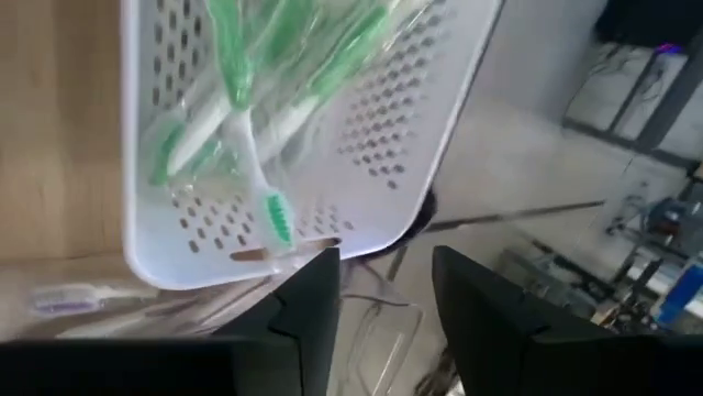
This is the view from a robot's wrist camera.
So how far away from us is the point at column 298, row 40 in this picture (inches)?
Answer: approx. 6.5 inches
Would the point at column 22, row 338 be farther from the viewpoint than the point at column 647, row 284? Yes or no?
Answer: no
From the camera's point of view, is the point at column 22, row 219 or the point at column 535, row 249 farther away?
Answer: the point at column 535, row 249
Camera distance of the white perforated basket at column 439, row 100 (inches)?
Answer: approx. 7.6 inches
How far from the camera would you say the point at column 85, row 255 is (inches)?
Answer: approx. 7.6 inches
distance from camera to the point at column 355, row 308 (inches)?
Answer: approx. 12.1 inches
